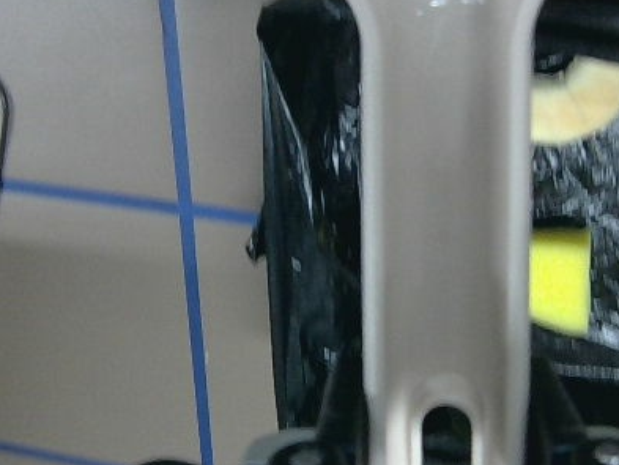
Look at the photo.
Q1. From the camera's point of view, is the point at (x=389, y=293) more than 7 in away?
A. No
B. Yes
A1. A

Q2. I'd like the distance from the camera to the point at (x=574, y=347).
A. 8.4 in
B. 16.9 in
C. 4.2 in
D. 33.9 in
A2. B

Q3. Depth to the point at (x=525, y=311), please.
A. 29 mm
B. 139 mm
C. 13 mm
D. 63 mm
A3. B

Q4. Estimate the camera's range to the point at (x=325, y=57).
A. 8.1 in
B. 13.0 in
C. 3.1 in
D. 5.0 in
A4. B

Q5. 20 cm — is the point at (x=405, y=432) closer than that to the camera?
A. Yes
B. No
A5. A

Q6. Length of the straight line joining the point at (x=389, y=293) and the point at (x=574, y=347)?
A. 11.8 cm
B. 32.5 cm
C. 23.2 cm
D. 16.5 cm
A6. B

